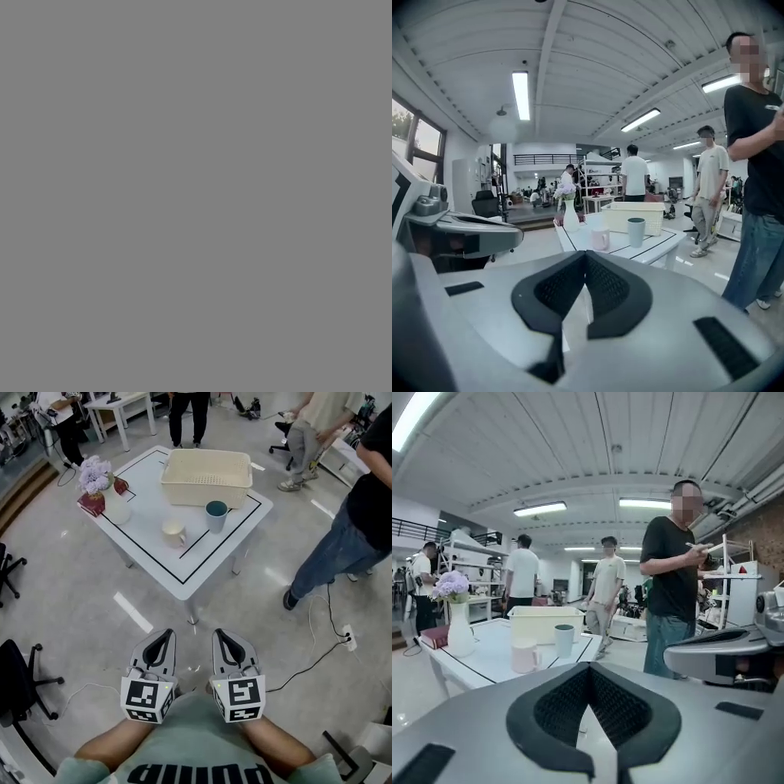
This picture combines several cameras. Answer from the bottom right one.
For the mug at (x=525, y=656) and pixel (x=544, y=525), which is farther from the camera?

pixel (x=544, y=525)

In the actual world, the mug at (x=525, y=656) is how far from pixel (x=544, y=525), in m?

4.585

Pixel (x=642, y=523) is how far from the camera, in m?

3.679

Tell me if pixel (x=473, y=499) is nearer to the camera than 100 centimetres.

no

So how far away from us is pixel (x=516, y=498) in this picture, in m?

2.386

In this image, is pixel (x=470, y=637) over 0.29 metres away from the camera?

yes

